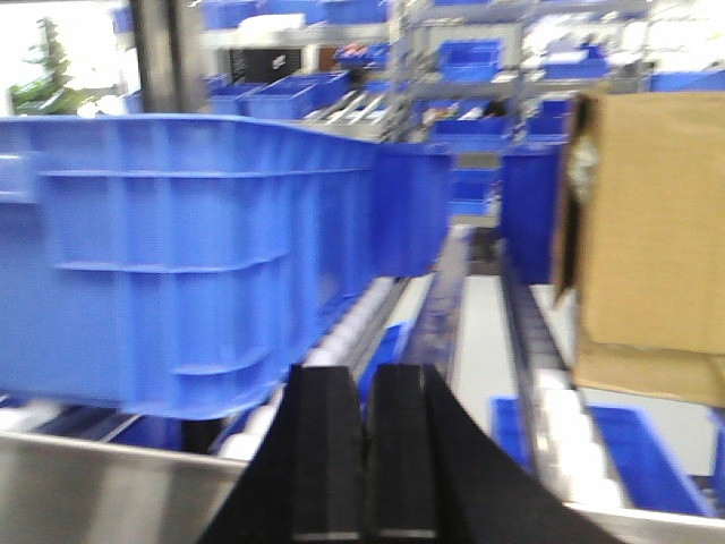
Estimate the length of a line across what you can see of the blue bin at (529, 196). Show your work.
True size ≈ 17.2 cm
Edge pixels: (525, 282), (532, 143)
Size in the image = √((532 - 525)² + (282 - 143)²) = 139 px
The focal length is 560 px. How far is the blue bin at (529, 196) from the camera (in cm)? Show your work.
Depth = focal length × true size / size in the image = 560 × 17.2 / 139 = 69.3 cm
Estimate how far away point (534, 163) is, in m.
0.676
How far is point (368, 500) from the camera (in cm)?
7.7
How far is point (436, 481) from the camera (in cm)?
8.1
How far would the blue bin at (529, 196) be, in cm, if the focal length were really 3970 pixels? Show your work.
Depth = focal length × true size / size in the image = 3970 × 17.2 / 139 = 491.3 cm
